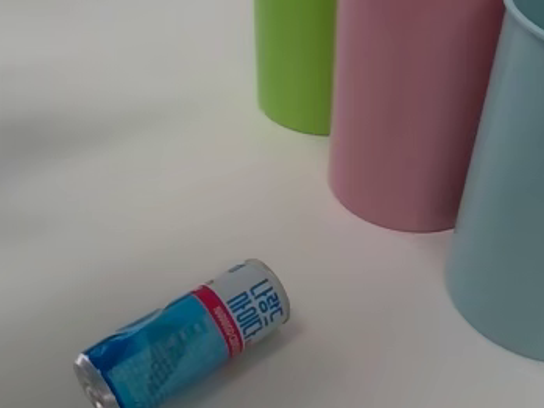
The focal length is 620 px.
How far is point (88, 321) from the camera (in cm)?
43.7
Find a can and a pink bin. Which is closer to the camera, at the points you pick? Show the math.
Can: at (128, 374), depth ≈ 35.4 cm
Pink bin: at (418, 11), depth ≈ 41.2 cm
Compare the depths: 35.4 < 41.2
Answer: can
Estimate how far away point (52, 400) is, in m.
0.389
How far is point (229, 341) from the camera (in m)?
0.390
